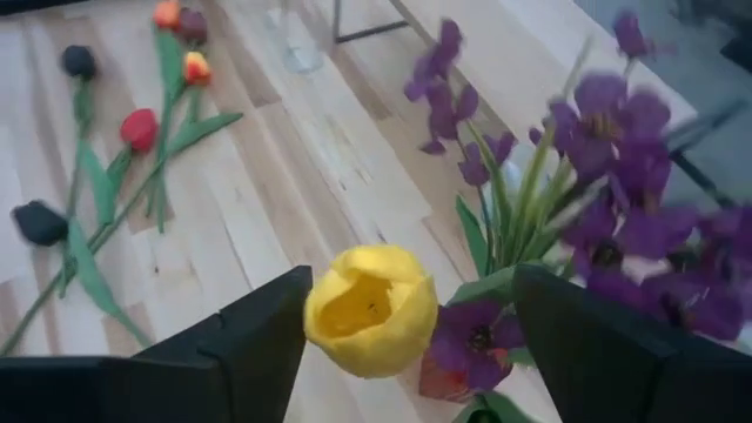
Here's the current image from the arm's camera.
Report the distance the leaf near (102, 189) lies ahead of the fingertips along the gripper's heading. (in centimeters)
29
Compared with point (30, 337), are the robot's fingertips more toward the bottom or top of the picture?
top
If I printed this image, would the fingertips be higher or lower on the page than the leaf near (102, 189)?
lower
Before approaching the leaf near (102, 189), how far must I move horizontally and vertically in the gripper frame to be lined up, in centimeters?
left: 30; down: 6
